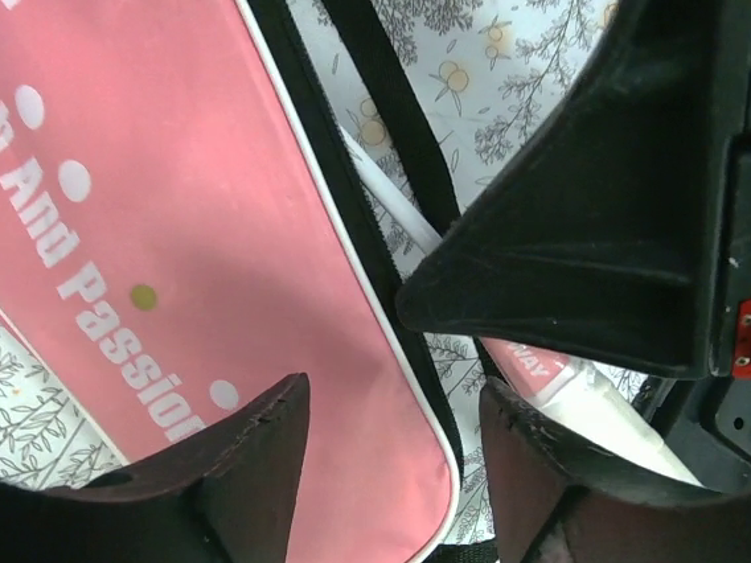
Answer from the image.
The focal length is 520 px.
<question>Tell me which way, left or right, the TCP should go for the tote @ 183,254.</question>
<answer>left</answer>
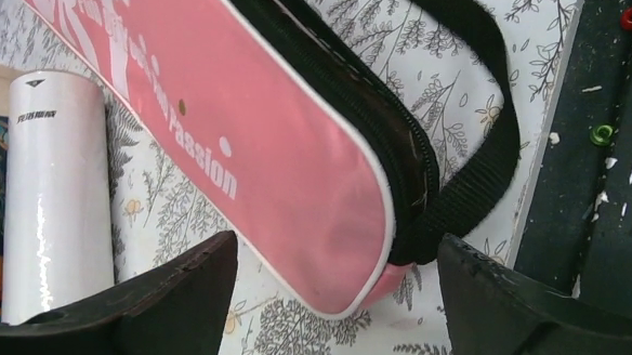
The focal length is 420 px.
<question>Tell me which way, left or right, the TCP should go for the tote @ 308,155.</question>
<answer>left</answer>
